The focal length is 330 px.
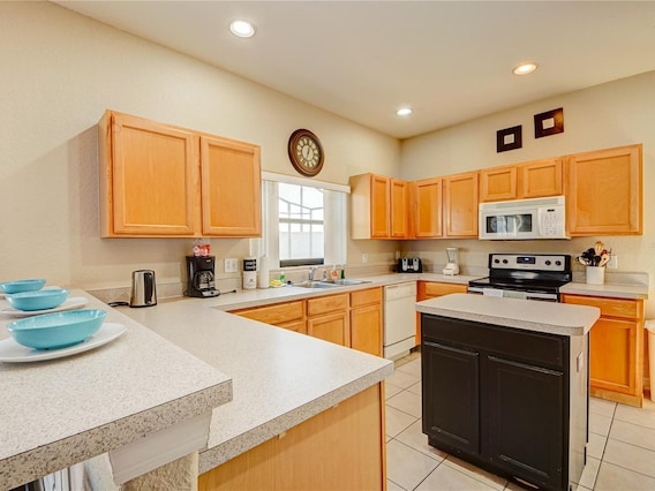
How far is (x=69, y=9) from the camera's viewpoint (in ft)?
6.93

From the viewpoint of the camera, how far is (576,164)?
10.2 feet

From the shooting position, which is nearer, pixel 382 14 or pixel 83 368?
pixel 83 368

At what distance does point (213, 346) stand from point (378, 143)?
3896mm

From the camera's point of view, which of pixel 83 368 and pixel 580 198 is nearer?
pixel 83 368

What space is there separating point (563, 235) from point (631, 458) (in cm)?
184

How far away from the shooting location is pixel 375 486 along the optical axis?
1.05m

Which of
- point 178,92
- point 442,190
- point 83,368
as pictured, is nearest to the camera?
point 83,368

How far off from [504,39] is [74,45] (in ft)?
9.99

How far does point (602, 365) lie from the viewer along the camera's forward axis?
2.78 meters

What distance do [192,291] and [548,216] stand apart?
3.33 metres

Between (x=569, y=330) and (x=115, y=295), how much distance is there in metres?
2.66

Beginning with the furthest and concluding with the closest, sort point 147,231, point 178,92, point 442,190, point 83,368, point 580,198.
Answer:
point 442,190 > point 580,198 > point 178,92 > point 147,231 > point 83,368

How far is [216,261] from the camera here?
280 cm

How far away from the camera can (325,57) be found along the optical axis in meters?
2.72

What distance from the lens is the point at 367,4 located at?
83.4 inches

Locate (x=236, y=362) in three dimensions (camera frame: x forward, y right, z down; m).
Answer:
(1.12, -0.31, 0.40)

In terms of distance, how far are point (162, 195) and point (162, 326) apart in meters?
0.98

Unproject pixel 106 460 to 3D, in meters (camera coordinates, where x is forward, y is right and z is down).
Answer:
(0.58, -0.39, 0.38)

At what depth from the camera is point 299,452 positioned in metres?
0.84

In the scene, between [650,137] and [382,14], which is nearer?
[382,14]

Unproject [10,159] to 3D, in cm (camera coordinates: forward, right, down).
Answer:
(190, -186, -50)

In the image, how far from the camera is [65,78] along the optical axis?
208cm
